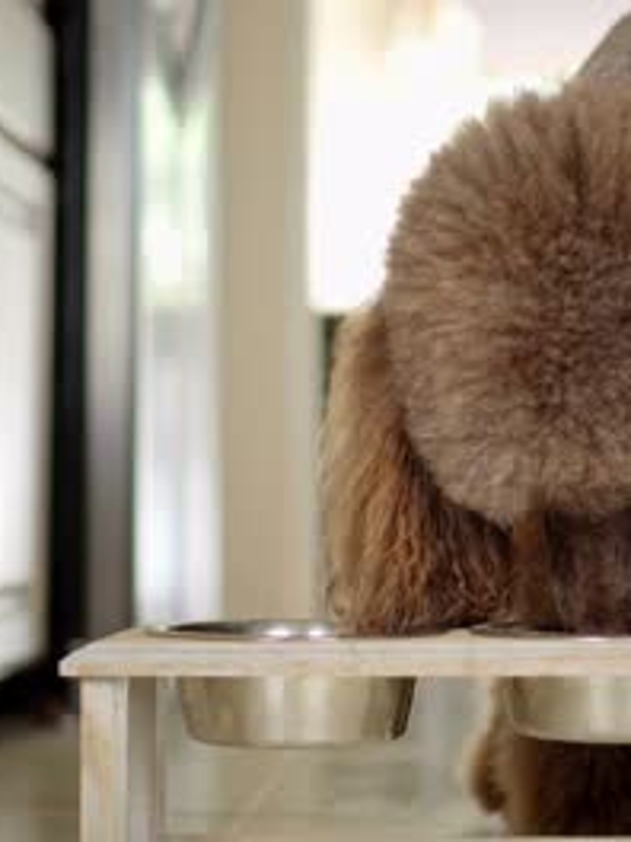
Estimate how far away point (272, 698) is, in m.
1.02
